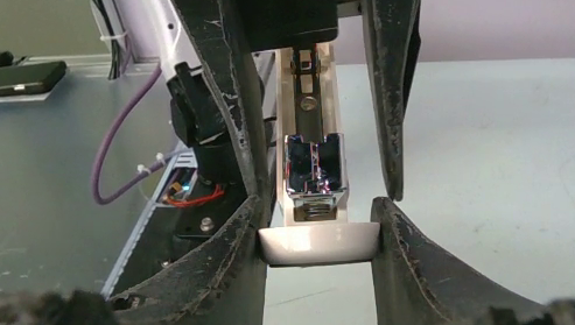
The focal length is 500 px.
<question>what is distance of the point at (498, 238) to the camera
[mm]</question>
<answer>The point at (498, 238) sits about 461mm away.</answer>
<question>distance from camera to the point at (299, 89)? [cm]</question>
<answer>Estimated at 16.5cm.</answer>
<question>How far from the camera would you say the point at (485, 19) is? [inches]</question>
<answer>Close to 28.4in.</answer>
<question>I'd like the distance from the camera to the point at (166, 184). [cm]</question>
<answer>It's roughly 59.1cm from the lens.</answer>
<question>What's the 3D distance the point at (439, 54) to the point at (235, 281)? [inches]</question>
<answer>Somewhere around 29.3in.</answer>
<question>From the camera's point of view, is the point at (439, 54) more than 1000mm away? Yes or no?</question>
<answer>no</answer>
